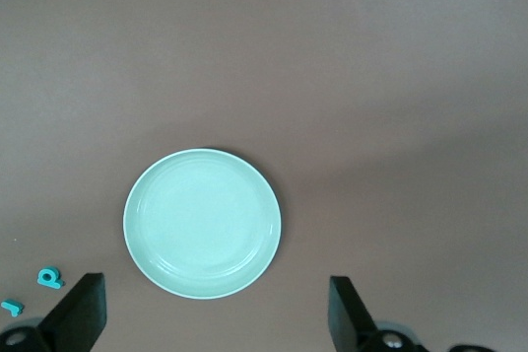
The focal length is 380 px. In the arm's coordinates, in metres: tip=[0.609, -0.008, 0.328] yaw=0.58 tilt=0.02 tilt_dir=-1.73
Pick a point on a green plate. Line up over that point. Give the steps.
Green plate: at (203, 222)
Where the gripper would land: (237, 161)
Error right in the image ≈ -0.047 m
Error up in the image ≈ -0.084 m
Image right, in the arm's axes = (cos(yaw), sin(yaw)) = (cos(0.58), sin(0.58)) = (0.836, 0.548)
Image up, in the arm's axes = (-sin(yaw), cos(yaw)) = (-0.548, 0.836)
Move = error right × image right + error up × image up = -0.047 × (0.836, 0.548) + (-0.084) × (-0.548, 0.836) = (0.007, -0.096) m
Goal = tip + move = (0.609, -0.008) + (0.007, -0.096) = (0.616, -0.104) m
Distance to move = √(0.007² + (-0.096)²) = 0.096 m
Lined up to begin with (within 0.02 m)? 0.096 ≥ 0.02, so no
